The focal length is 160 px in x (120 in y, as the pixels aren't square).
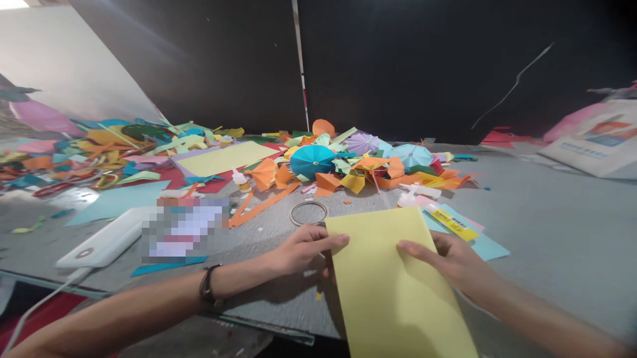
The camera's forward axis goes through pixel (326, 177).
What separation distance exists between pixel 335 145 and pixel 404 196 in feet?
1.123

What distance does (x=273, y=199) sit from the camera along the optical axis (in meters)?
0.419

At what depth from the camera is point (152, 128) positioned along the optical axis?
702mm

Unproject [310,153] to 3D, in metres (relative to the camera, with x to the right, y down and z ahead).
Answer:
(-0.045, -0.089, 0.458)

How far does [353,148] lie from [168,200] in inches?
21.92

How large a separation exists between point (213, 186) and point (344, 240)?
43.5cm

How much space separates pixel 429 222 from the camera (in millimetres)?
361

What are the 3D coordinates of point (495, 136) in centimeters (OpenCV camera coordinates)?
(87.9, -27.8, 83.6)

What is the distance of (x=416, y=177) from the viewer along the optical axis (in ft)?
1.506

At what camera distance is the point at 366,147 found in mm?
550

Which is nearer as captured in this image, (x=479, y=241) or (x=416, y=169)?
(x=479, y=241)

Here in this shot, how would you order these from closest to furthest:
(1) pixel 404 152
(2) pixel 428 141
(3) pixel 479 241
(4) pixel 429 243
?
(4) pixel 429 243 → (3) pixel 479 241 → (1) pixel 404 152 → (2) pixel 428 141

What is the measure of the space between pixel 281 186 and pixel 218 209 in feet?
0.517

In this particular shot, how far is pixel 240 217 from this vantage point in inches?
14.39

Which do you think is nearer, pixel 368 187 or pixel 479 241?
pixel 479 241

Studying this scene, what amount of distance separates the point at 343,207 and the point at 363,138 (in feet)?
1.109

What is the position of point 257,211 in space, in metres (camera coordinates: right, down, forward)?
(-0.162, 0.109, 0.382)

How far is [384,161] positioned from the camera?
0.408m

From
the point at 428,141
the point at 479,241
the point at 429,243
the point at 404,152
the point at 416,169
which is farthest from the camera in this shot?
the point at 428,141

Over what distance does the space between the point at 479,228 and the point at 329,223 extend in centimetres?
34.6

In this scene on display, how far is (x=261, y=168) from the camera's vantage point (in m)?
0.418

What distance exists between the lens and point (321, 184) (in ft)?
1.477

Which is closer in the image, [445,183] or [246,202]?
[246,202]
